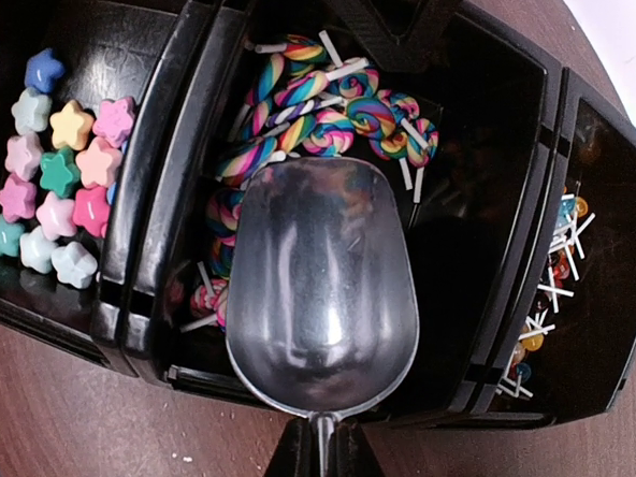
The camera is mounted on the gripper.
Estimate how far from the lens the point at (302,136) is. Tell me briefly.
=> Roughly 0.144 metres from the viewpoint.
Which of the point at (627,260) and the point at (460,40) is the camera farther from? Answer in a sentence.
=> It's the point at (627,260).
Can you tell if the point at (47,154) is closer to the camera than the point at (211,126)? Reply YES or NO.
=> NO.
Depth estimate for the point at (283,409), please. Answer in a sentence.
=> The point at (283,409) sits about 0.088 metres away.
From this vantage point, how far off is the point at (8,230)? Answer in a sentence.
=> It's 0.135 metres away.
